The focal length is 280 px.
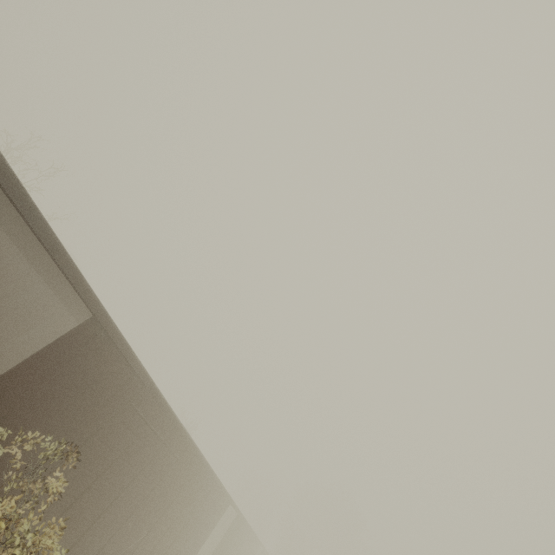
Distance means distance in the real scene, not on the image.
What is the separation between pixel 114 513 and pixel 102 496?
3.59ft

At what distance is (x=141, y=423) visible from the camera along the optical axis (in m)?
7.04

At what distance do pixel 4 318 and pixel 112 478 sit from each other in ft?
15.4

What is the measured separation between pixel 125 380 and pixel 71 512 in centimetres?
326

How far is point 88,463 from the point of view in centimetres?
610

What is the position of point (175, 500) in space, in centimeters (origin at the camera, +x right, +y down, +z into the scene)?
(-363, 796, 989)

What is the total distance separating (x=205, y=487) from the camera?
11.5 m

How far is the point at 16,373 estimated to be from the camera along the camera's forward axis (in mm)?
4297

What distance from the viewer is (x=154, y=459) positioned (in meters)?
8.02

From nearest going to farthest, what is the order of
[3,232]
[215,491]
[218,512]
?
[3,232] → [215,491] → [218,512]

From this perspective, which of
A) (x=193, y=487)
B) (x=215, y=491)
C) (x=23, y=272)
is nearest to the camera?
(x=23, y=272)

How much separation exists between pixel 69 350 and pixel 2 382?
900mm

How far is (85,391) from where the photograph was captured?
212 inches

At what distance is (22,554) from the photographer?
2900mm

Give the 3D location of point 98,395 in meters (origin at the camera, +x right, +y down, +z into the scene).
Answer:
(-3.65, 2.40, 5.66)

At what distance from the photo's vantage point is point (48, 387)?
4773 mm

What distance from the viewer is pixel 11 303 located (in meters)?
6.70

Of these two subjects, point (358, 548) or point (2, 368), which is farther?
point (358, 548)

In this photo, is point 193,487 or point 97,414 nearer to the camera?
point 97,414

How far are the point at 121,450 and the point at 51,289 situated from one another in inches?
176

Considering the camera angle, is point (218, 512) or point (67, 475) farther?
point (218, 512)
